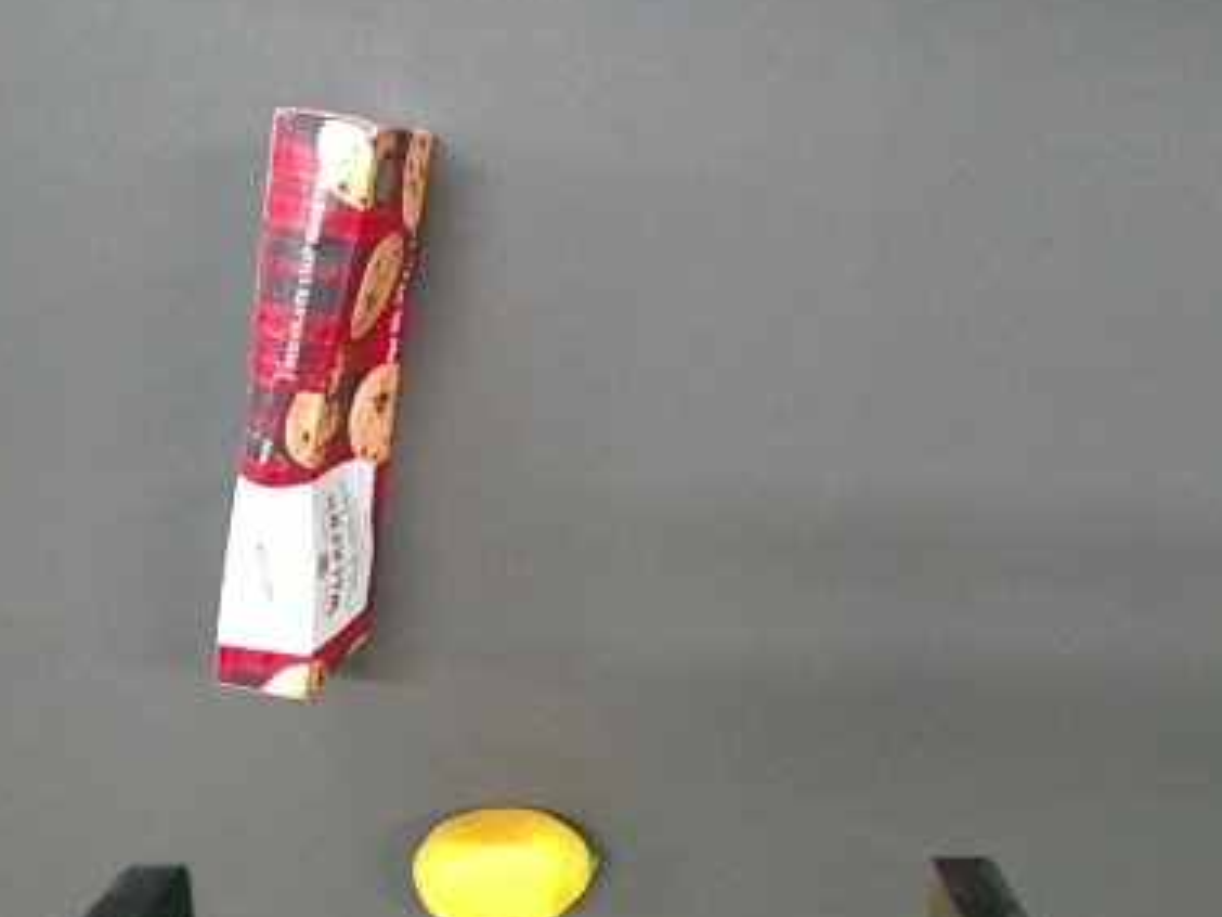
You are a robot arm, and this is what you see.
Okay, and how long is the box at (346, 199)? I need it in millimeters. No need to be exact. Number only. 227
